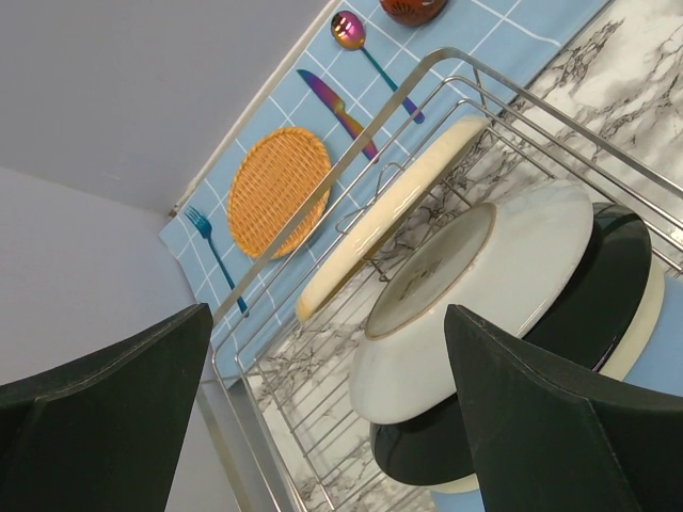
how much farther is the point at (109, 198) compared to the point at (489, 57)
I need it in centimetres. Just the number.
23.5
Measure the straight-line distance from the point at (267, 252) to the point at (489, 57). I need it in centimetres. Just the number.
30.5
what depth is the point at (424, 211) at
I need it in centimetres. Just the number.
44.2
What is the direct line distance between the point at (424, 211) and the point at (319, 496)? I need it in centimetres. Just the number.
32.6
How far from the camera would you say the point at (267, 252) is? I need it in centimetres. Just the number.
40.6
